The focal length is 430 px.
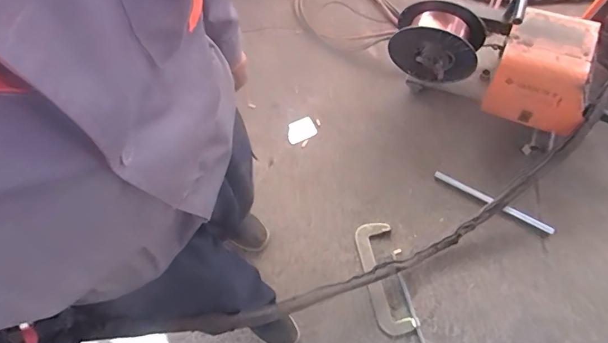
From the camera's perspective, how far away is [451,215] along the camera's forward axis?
1.41 meters

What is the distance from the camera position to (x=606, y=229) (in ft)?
4.62

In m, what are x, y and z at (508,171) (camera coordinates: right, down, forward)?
(0.670, -0.002, 1.435)

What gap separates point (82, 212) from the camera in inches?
11.12

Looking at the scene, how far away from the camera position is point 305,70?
162.1 cm

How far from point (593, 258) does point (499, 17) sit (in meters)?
0.80

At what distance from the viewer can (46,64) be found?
174 millimetres

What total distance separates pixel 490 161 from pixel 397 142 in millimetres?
307

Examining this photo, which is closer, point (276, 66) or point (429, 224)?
point (429, 224)

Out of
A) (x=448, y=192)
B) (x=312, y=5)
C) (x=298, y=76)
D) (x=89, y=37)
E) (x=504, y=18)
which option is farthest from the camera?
(x=312, y=5)

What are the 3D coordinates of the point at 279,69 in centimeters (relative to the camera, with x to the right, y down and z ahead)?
(-9.3, -38.5, 161.0)

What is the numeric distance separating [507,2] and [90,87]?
6.535ft

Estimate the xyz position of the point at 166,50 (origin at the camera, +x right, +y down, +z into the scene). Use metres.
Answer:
(-0.091, -0.080, 0.278)

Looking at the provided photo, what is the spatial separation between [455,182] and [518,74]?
15.20 inches

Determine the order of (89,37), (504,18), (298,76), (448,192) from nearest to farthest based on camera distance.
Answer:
(89,37) < (504,18) < (448,192) < (298,76)

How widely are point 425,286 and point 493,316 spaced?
0.22 meters

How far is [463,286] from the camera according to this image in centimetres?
134.8

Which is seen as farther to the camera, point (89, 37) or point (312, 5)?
point (312, 5)

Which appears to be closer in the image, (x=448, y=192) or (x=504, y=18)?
(x=504, y=18)

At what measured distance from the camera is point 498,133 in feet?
4.84

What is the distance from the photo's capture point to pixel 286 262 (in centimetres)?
136.0

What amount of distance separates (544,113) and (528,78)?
0.416ft

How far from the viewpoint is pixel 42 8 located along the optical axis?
0.17 m
